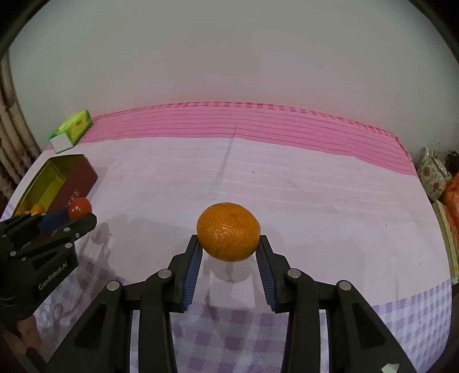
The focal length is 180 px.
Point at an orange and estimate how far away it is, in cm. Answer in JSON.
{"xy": [228, 229], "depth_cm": 10.3}
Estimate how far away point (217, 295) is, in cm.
14.2
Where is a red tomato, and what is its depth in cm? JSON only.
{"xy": [80, 206], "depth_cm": 13.4}
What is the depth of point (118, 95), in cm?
38.7
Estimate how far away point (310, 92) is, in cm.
32.6
